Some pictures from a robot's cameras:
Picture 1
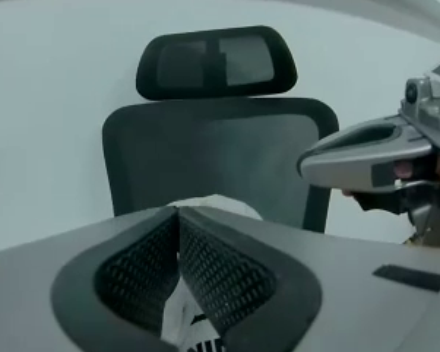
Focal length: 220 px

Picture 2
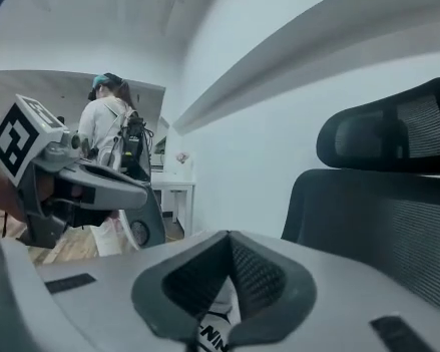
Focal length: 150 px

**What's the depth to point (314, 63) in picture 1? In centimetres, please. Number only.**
65

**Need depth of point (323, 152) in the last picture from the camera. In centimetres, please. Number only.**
35

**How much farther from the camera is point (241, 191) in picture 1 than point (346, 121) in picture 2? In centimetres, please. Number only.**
24

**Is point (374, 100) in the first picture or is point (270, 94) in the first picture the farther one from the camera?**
point (374, 100) in the first picture

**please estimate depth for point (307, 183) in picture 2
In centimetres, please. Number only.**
41

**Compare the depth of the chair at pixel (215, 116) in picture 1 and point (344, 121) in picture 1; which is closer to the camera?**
chair at pixel (215, 116) in picture 1

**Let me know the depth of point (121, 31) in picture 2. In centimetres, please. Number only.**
145

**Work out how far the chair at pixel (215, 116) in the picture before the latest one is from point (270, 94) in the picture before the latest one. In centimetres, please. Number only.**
14

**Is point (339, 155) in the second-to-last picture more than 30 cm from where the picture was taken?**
no

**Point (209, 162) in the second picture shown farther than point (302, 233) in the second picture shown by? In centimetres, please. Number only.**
79

